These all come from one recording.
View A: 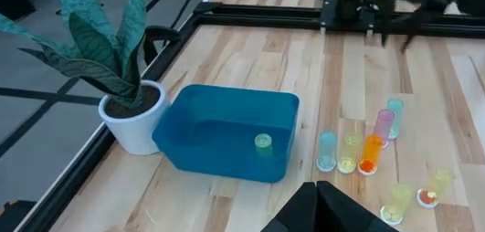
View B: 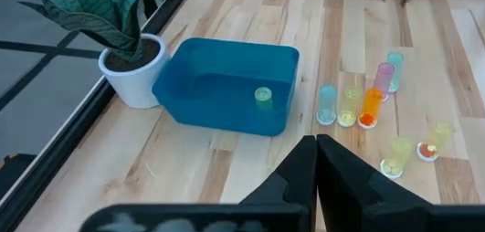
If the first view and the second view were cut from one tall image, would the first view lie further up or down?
Up
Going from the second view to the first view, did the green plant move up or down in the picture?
Down
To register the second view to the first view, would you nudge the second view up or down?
Down
